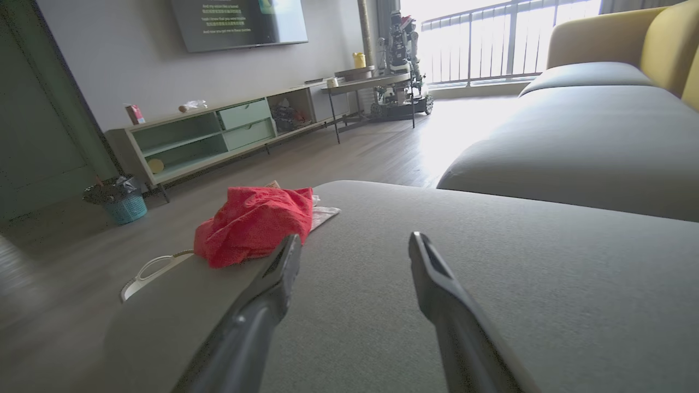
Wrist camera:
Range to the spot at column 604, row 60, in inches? About 70.1 inches.
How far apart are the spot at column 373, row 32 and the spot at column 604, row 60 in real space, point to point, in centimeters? About 234.0 centimeters.
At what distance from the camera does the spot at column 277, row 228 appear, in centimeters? About 36.3 centimeters.
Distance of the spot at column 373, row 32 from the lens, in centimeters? About 327.4 centimeters.
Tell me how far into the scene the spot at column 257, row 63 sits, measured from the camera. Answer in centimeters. About 238.3 centimeters.
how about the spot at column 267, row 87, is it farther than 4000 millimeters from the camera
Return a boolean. False
